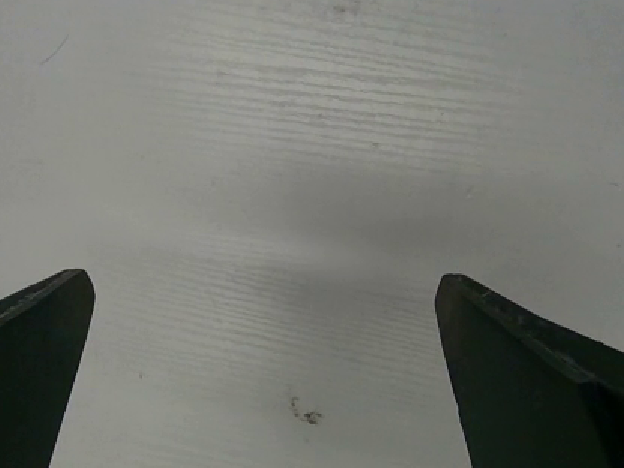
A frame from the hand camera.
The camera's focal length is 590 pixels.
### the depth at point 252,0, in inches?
about 10.0in

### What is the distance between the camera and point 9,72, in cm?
about 26.8cm

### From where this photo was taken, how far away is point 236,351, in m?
about 0.276m

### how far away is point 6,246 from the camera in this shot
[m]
about 0.279m

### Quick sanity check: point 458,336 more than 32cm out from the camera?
no

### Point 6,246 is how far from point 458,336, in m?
about 0.233m

